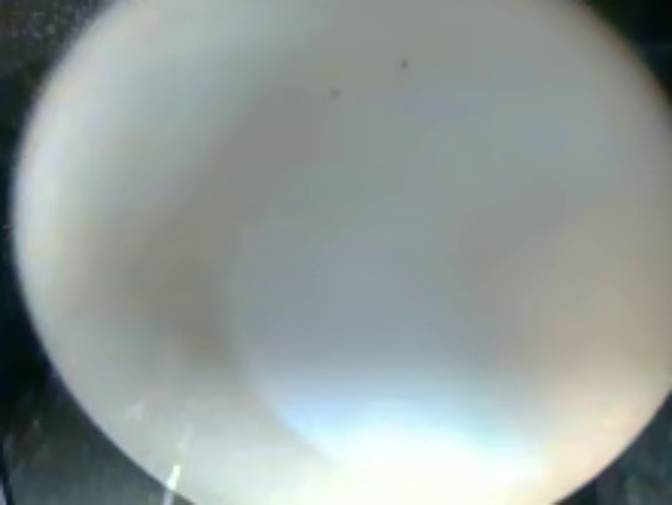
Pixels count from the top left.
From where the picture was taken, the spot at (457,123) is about 0.075 metres away.
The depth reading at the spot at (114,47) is 0.078 metres.
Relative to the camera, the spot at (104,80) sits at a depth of 0.079 metres.
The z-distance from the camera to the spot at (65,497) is 0.097 metres.
